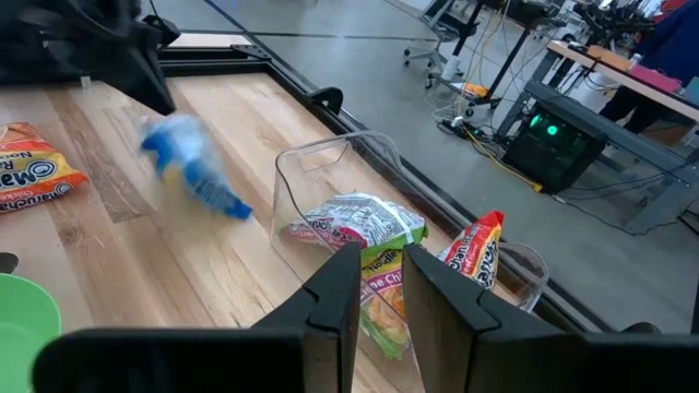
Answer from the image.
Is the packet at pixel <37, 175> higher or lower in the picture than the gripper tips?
Higher.
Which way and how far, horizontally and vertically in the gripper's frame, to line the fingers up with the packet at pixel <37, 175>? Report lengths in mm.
Left 313 millimeters, then down 42 millimeters.
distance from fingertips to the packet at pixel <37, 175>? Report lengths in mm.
Roughly 391 millimeters.
